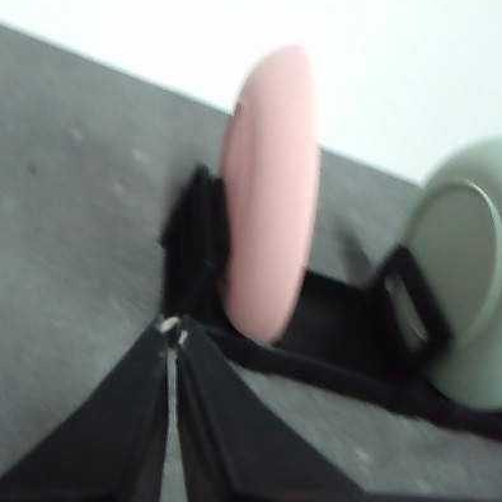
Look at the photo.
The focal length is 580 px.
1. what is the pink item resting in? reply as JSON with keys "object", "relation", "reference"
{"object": "pink plate", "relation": "in", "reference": "black rack"}
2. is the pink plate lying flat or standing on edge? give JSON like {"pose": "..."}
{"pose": "standing on edge"}
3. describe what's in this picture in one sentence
A blurry close-up from a gripper camera shows a pink plate and a pale green rounded dish in a black rack on a grey surface, with the dark gripper fingers at the lower left.
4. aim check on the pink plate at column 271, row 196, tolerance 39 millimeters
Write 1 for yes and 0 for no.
0
